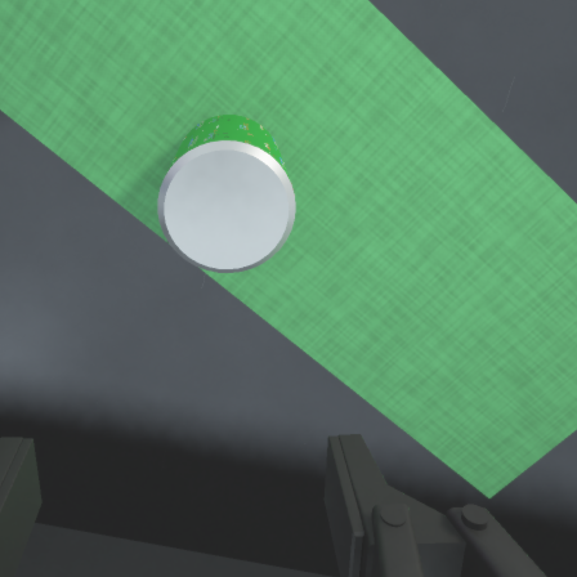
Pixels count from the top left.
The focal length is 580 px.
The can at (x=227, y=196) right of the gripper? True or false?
True.
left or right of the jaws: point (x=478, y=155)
Right.
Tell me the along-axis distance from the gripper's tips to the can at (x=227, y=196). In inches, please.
Approx. 7.2 in.
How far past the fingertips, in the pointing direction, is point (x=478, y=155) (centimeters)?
Approx. 28.9 cm.
